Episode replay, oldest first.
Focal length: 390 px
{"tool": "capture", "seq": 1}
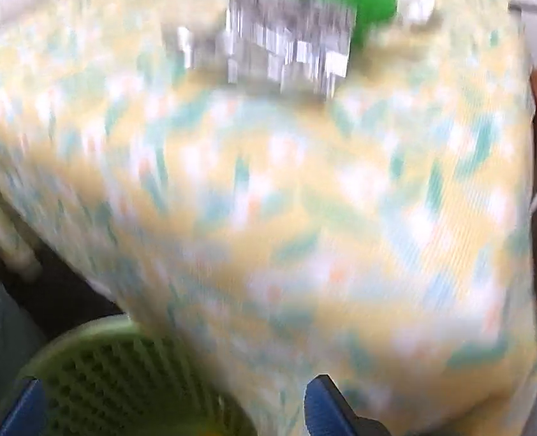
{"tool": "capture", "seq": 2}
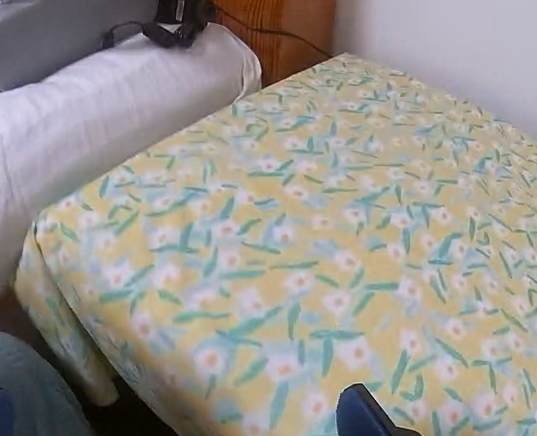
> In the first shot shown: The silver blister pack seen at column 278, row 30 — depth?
Its depth is about 16.2 centimetres.
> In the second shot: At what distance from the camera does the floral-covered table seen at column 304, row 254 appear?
About 26.6 centimetres.
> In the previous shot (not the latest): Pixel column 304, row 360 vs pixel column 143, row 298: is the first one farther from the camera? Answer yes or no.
no
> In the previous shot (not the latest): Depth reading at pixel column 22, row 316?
About 29.0 centimetres.
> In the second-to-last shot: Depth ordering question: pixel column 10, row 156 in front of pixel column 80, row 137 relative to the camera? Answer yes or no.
no
